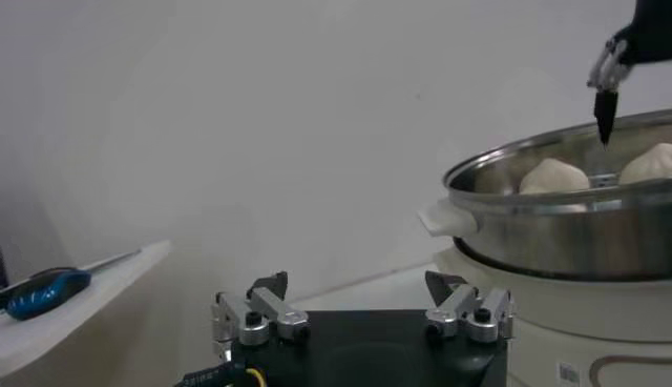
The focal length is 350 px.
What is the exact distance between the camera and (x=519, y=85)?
0.650 m

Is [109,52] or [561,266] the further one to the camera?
[109,52]

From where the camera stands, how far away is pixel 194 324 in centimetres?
74.0

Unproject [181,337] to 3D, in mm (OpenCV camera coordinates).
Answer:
(-336, 298, 745)

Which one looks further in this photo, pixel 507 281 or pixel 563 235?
pixel 507 281

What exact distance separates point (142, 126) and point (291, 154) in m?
0.290

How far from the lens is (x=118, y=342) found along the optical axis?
745 mm

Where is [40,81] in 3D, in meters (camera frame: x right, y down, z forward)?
(-0.554, -0.220, 0.643)

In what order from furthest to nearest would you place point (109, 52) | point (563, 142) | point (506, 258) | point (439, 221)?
point (109, 52)
point (563, 142)
point (439, 221)
point (506, 258)

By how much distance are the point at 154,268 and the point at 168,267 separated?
0.029 m

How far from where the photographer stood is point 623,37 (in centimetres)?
37.3

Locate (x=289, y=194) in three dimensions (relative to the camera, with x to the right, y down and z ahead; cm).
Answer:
(-9.3, -1.0, 68.6)

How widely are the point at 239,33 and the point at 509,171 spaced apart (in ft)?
1.695

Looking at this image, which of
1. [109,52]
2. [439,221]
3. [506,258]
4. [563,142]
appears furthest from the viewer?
[109,52]

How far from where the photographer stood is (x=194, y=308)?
73.2 cm

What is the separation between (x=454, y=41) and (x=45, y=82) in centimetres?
76.6

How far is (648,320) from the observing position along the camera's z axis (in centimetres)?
25.3

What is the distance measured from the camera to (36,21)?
0.626 metres

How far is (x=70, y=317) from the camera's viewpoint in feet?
1.189

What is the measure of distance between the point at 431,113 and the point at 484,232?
390 millimetres

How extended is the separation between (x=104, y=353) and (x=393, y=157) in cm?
74.9

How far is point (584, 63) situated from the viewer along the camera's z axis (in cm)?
64.1

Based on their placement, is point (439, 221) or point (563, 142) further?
point (563, 142)
